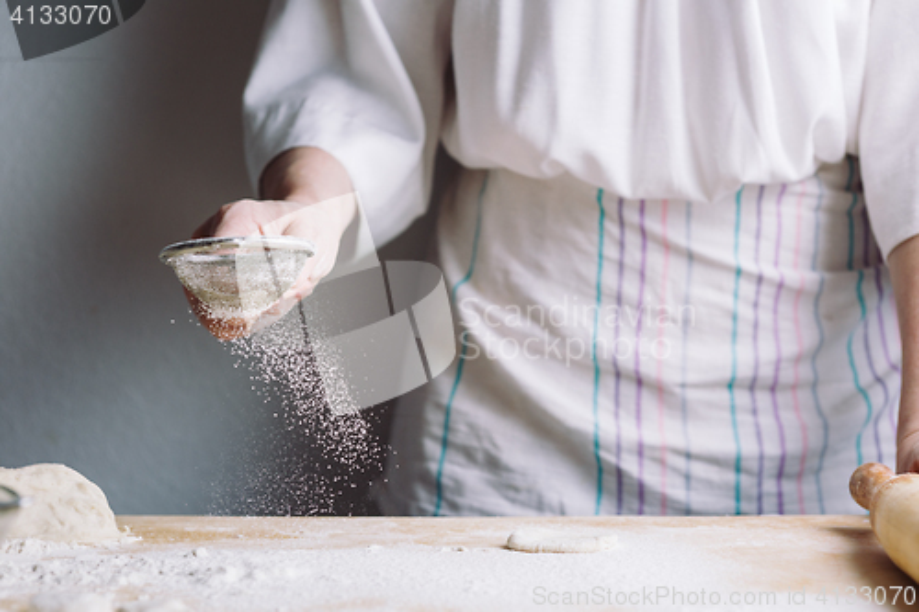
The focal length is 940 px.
Prompt: What's the z-distance of the sieve metal rim from the camera? Give it in metres. Leave out the unit.
Response: 0.570

Prompt: What is the depth value of the fine mesh sieve? Give it in metres. Leave out the unit.
Response: 0.598

Prompt: Camera-to-surface at (809,419) range? Give it in metres. Leave out the unit.
Response: 0.811

Prompt: Give me the depth of the apron with teal stripe located at (653,353). Give it in metres. Leave out the unit.
Response: 0.813

Prompt: Camera-to-surface at (798,372) range? Give it in metres. Leave out the unit.
Response: 0.814

